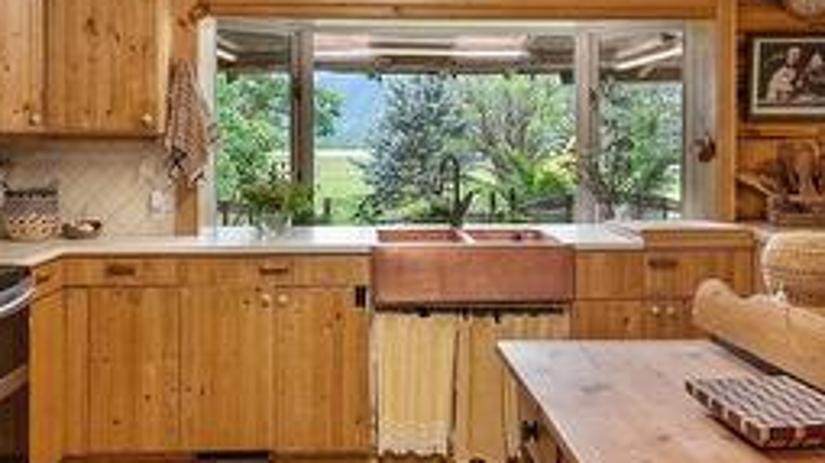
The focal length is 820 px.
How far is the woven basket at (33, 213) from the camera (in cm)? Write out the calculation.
Endpoints: (0, 213), (60, 213)
Real size ≈ 27.7 cm
Apparent size = 60 − 0 = 60 px
Depth = focal length × real size / apparent size = 820 × 27.7 / 60 = 378.6 cm
